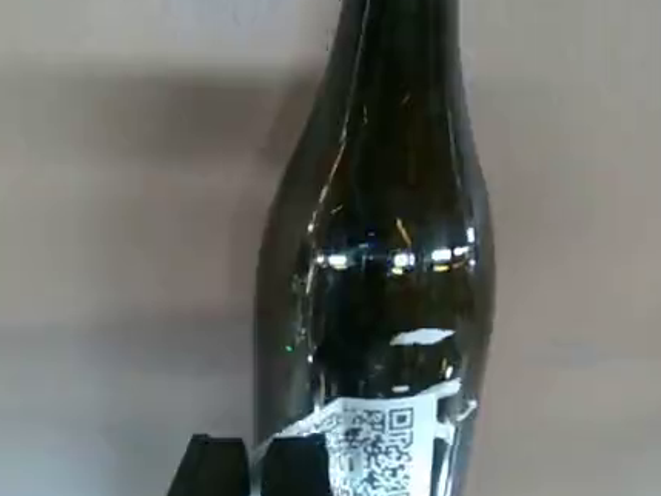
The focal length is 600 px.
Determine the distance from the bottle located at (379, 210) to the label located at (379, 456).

~7.9 cm

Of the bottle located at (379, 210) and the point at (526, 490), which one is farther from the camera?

The point at (526, 490)

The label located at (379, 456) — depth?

~19.0 cm

